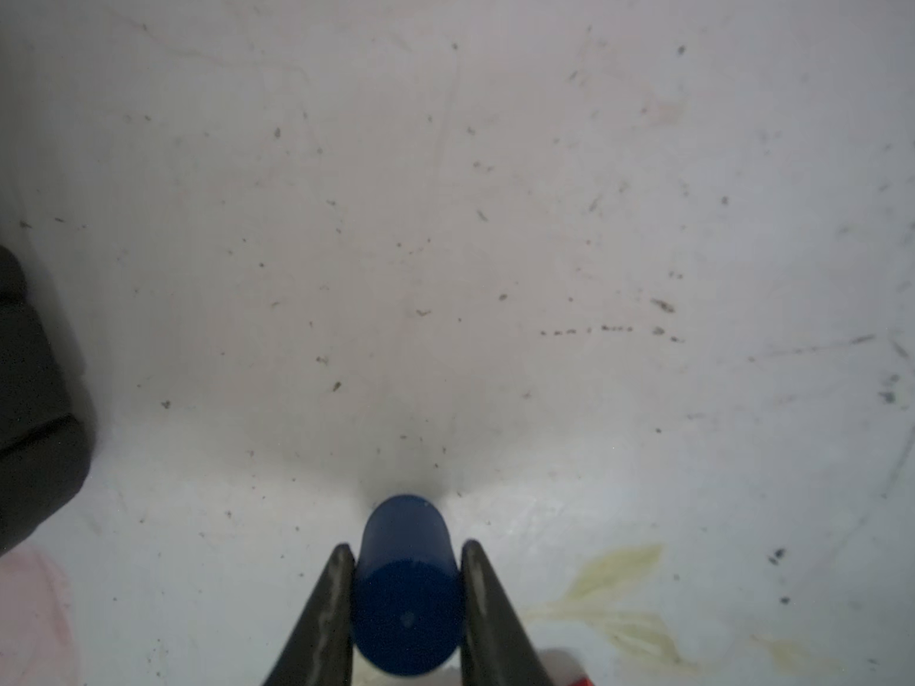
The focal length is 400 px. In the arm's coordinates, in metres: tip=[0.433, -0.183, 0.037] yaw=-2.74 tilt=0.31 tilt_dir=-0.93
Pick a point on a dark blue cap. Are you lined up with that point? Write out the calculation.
Dark blue cap: pixel (405, 586)
Going straight down, the gripper lands at: (406, 566)
Offset right in the image ≈ 0.001 m
Offset up in the image ≈ 0.008 m (measured parallel to the ground, though from here the point appears below the landing spot)
Image right, in the arm's axes = (cos(yaw), sin(yaw)) = (cos(-2.74), sin(-2.74)) = (-0.920, -0.391)
Image up, in the arm's axes = (-sin(yaw), cos(yaw)) = (0.391, -0.920)
Move = offset right × image right + offset up × image up = 0.001 × (-0.920, -0.391) + 0.008 × (0.391, -0.920) = (0.002, -0.008) m
Goal = tip + move = (0.433, -0.183) + (0.002, -0.008) = (0.435, -0.191) m
Length of the move = √(0.002² + (-0.008)²) = 0.008 m
Lined up (within 0.02 m)? 0.008 < 0.02, so yes
